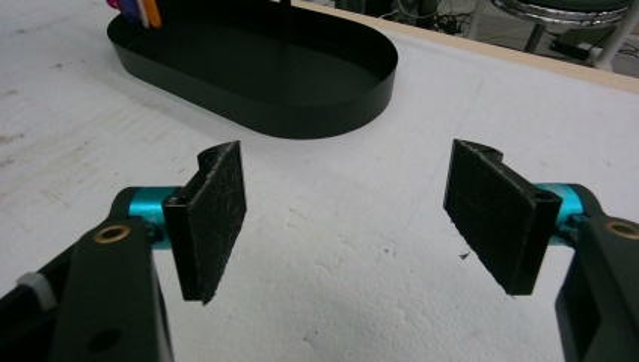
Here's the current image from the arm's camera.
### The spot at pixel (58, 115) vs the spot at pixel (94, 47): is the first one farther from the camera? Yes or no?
no

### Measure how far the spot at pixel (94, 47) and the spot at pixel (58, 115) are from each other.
roughly 4.9 inches

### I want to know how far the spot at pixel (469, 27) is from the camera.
roughly 60.5 inches

